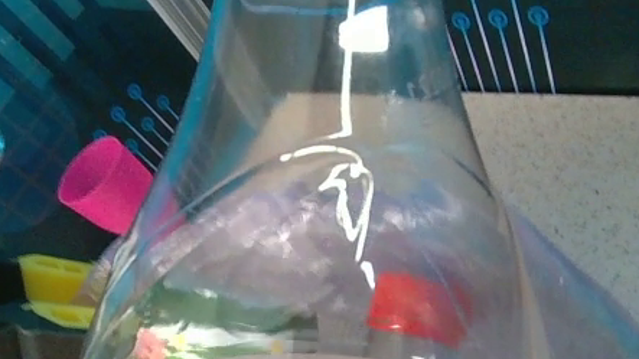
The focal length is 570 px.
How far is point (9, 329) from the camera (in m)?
0.18
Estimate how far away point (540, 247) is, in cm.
45.0
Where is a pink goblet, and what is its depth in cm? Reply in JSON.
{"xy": [111, 188], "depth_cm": 55.0}
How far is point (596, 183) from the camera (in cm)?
46.6
